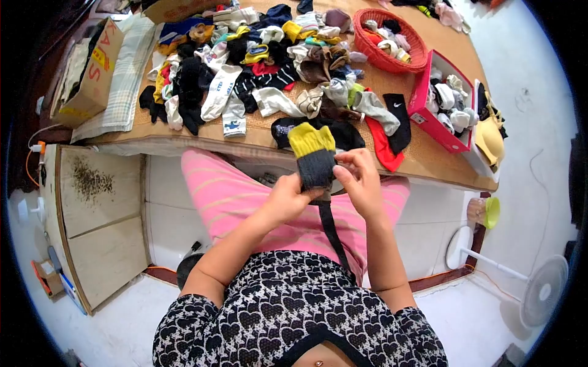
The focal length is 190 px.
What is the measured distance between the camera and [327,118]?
49.3cm

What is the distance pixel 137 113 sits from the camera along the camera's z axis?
0.455 metres

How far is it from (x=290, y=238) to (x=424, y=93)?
1.838ft

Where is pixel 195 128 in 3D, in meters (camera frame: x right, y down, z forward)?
(-0.282, -0.149, 0.466)

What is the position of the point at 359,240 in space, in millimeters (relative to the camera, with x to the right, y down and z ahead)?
(164, 151, 446)

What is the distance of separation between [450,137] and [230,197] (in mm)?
703

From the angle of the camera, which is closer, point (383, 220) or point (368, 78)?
point (383, 220)

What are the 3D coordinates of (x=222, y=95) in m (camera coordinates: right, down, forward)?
(-0.197, -0.235, 0.452)

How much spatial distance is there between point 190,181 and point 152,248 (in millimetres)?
931

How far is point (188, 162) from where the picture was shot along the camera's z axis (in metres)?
0.486

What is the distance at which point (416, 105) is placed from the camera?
0.458m

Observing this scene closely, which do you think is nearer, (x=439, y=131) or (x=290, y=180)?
(x=290, y=180)

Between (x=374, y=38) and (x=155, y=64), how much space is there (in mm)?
768

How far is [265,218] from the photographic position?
31.0 cm

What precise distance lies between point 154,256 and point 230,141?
1101 millimetres

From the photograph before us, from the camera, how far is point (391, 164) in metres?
0.497

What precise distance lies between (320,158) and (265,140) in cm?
22.8

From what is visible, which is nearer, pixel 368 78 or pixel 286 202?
pixel 286 202

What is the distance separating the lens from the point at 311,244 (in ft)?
1.220

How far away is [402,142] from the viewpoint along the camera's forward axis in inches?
19.41

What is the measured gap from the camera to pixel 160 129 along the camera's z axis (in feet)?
1.497
